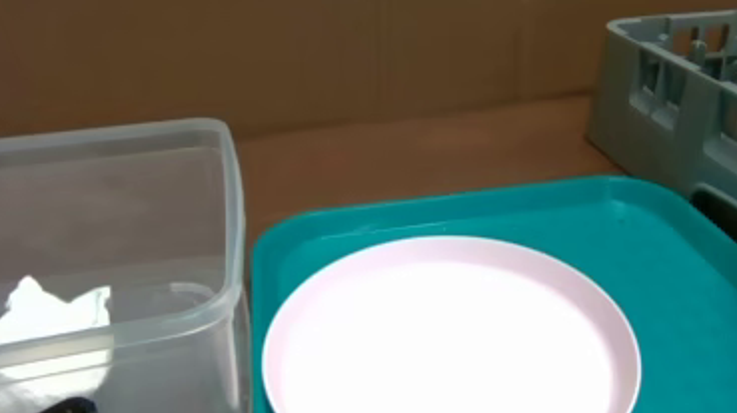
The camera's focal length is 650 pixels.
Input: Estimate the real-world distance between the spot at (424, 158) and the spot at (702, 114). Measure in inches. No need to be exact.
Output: 9 in
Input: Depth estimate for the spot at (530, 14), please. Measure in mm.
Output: 618 mm
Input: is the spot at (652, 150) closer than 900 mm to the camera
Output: yep
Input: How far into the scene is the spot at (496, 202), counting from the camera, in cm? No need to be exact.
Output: 47 cm
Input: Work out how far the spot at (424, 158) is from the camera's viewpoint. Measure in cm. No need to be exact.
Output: 56 cm
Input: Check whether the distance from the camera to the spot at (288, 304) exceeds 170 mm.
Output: yep
